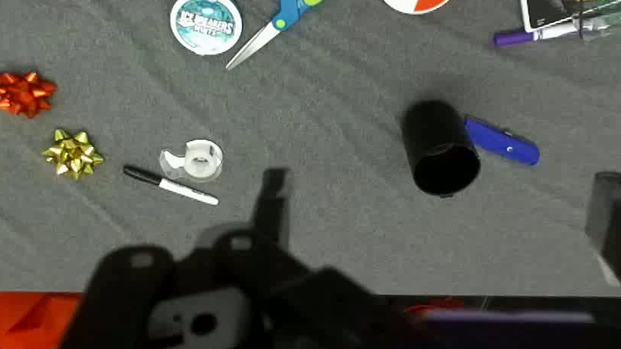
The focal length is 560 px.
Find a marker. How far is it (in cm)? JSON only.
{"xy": [170, 183], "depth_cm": 77.7}
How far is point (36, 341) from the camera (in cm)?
170.5
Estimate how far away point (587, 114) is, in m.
0.767
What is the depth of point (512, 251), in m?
0.935
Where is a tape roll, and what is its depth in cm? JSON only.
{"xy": [201, 159], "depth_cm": 75.7}
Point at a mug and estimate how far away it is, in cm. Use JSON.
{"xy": [437, 139], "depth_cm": 65.9}
